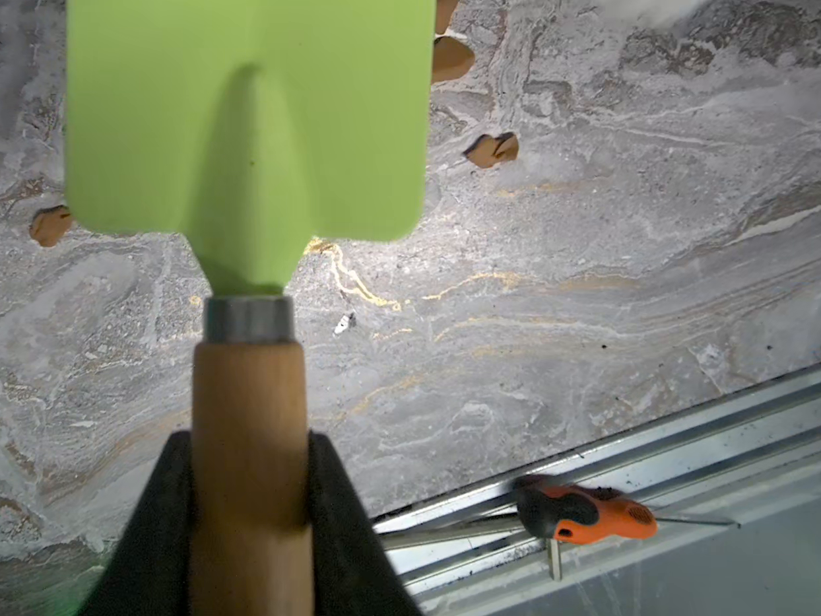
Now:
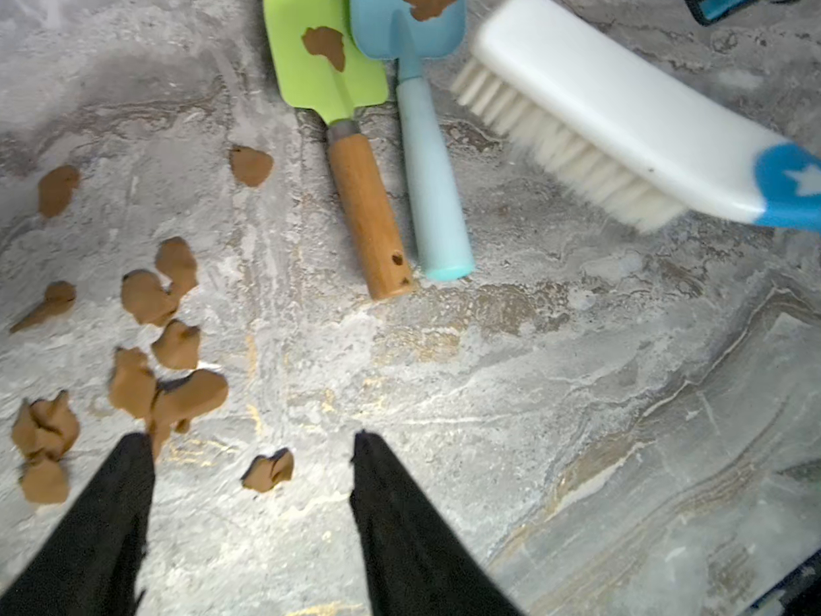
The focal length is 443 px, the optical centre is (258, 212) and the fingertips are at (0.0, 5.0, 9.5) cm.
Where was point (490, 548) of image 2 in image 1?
[668, 257]
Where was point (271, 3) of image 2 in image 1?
out of view
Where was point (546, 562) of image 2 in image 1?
[711, 278]
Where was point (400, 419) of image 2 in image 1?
[626, 127]
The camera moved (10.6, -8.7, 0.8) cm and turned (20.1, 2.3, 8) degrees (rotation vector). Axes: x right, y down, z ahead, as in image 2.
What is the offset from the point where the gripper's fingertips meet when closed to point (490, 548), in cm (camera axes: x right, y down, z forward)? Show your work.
Match in image 1: (668, 257)
Lens distortion: small
Without the rotation = (668, 257) rotated by (-20.1, -2.3, -8) degrees = (679, 359)
Disparity in x = 679 − 490 = 189 px
Pixels from centre = 679 − 258 = 421 px
Depth = (focal length × move right − pixels from centre × move ahead) ÷ disparity = (443 × 10.6 − 421 × 0.8) ÷ 189 = (4695.8 − 336.8) ÷ 189 = 4359 ÷ 189 = 23.1 cm
Right of the camera ≈ 12.2 cm
Down from the camera ≈ 16.5 cm
Offset = (right, down, depth) − fingertips = (12.2, 16.5, 23.1) − (0.0, 5.0, 9.5) = (12.2, 11.5, 13.6) cm
Would closing now pinch that exact spot? no
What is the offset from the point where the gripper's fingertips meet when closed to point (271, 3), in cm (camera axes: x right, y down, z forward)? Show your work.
Match in image 1: out of view, so can't triangulate
Depth by eye ≈ 24.5 cm
Right of the camera ≈ 0.8 cm
Down from the camera ≈ -10.8 cm
Offset = (right, down, depth) − fingertips = (0.8, -10.8, 24.5) − (0.0, 5.0, 9.5) = (0.8, -15.8, 15.0) cm
Would closing now pinch that exact spot? no
